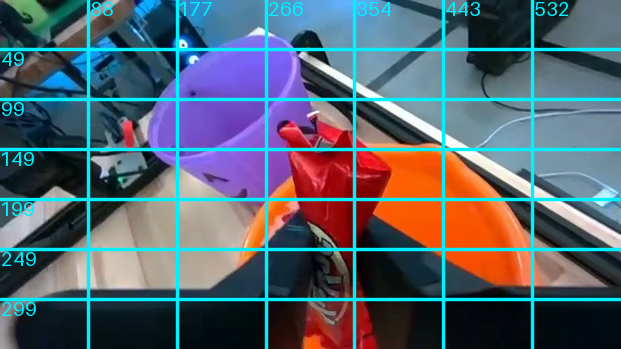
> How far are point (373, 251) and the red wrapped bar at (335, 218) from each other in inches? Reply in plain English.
As the crow flies, point (373, 251) to the red wrapped bar at (335, 218) is 0.5 inches.
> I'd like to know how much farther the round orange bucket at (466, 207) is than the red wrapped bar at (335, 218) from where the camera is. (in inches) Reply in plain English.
How much farther the round orange bucket at (466, 207) is than the red wrapped bar at (335, 218) from the camera: 4.2 inches.
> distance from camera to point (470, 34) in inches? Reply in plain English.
From the lens, point (470, 34) is about 51.6 inches away.
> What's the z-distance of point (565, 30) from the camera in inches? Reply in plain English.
From the lens, point (565, 30) is about 55.4 inches away.
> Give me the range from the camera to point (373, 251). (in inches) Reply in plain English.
The camera sees point (373, 251) at a depth of 3.3 inches.
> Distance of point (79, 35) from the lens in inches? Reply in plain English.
Judging by eye, point (79, 35) is 46.8 inches from the camera.
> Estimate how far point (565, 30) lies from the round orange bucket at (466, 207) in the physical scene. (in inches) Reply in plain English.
The segment joining the round orange bucket at (466, 207) and point (565, 30) has a length of 68.6 inches.
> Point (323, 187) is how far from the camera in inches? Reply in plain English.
From the viewpoint of this photo, point (323, 187) is 3.3 inches away.
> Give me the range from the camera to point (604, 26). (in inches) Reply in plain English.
Seen from the camera, point (604, 26) lies at a depth of 52.9 inches.
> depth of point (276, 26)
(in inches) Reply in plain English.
Point (276, 26) has a depth from the camera of 94.5 inches.
